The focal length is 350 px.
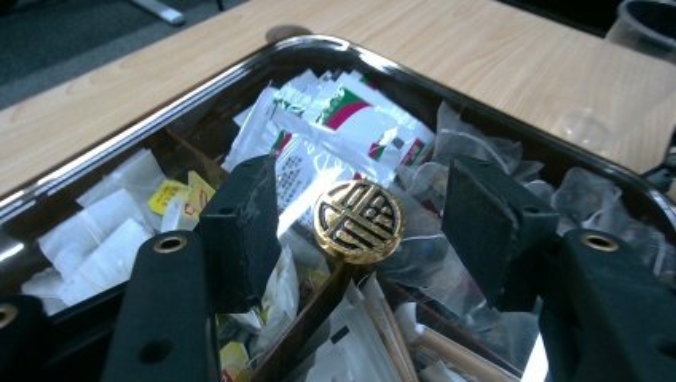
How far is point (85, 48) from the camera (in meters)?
1.405

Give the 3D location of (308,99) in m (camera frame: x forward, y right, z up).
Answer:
(0.217, -0.019, 0.058)

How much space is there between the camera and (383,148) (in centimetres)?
19.4

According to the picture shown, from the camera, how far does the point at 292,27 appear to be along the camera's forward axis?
1.194 ft

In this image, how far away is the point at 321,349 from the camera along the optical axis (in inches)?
5.47

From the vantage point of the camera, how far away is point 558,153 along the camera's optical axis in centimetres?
19.0

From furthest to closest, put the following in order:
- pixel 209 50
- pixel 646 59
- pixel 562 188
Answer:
1. pixel 646 59
2. pixel 209 50
3. pixel 562 188

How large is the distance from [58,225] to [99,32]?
1752 mm

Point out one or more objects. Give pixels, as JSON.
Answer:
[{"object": "gold-and-black round knob", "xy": [357, 220]}]

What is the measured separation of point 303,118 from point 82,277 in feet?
0.444

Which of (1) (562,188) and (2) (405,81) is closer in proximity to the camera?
(1) (562,188)

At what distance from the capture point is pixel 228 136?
22.9 centimetres

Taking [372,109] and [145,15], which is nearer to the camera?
[372,109]

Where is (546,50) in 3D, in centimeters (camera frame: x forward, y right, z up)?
(37.7, 22.8, 15.5)

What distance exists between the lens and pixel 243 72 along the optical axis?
219mm

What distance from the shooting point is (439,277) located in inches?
5.67

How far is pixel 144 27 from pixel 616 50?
1.731 m

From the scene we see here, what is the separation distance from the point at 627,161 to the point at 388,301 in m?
0.265
